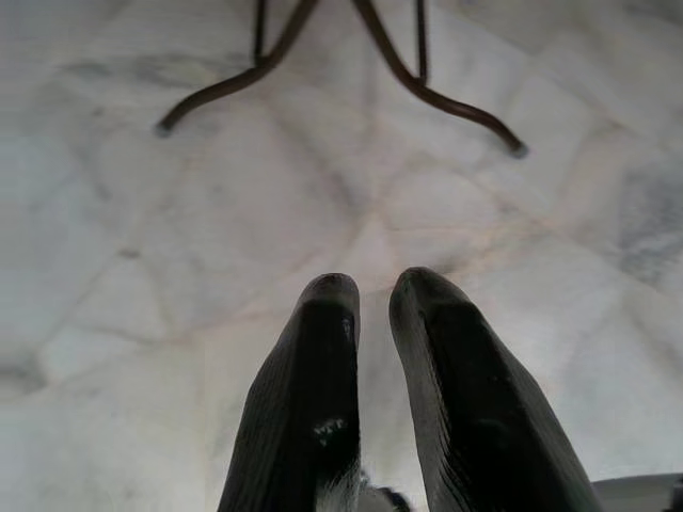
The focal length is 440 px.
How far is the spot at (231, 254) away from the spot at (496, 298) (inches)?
around 17.8 inches
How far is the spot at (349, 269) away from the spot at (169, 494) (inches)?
around 16.5 inches
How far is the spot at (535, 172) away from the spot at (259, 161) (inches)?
around 19.7 inches
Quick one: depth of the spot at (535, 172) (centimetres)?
around 77.8 centimetres
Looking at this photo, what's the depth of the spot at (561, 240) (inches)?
around 29.7 inches
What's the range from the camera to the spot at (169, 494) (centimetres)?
around 60.6 centimetres
